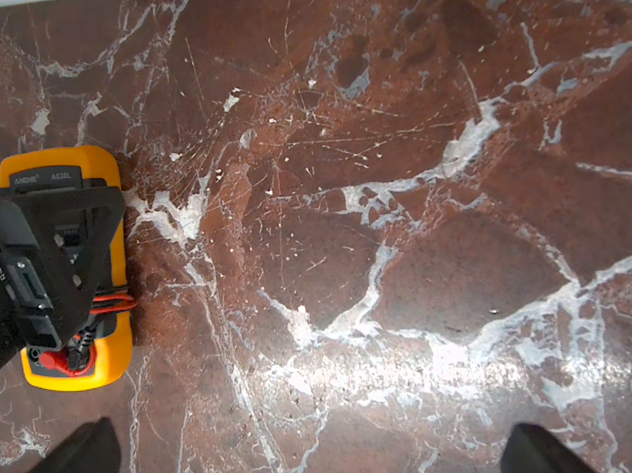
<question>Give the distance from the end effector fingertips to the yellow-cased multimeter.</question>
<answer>22 centimetres</answer>
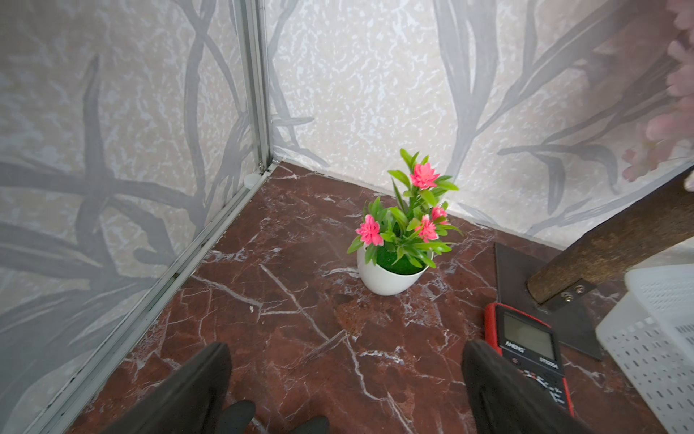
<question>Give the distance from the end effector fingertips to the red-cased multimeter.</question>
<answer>33 centimetres</answer>
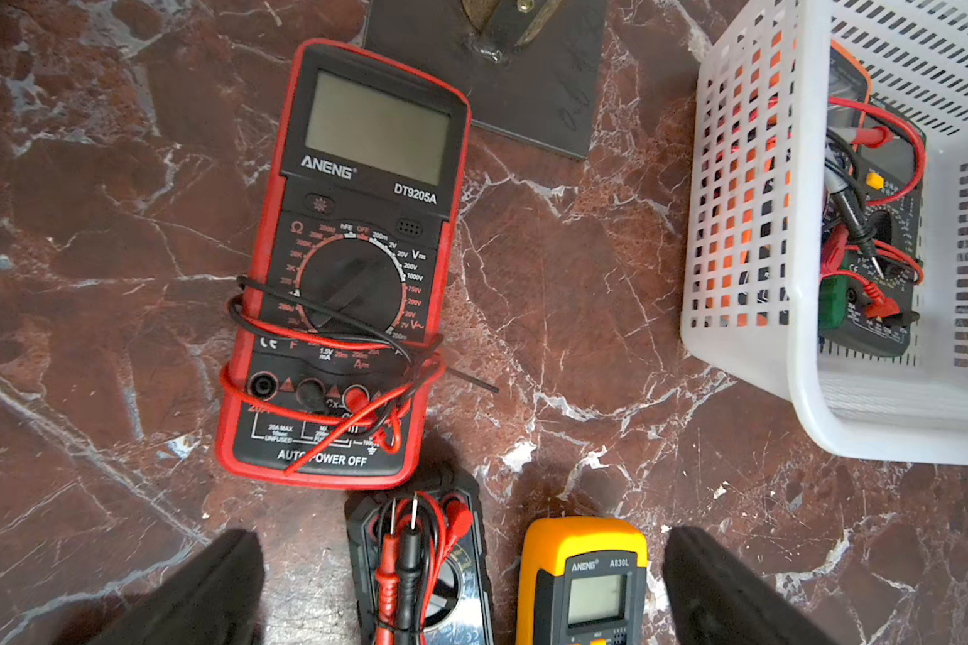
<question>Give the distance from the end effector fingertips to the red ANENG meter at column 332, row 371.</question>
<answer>11 centimetres</answer>
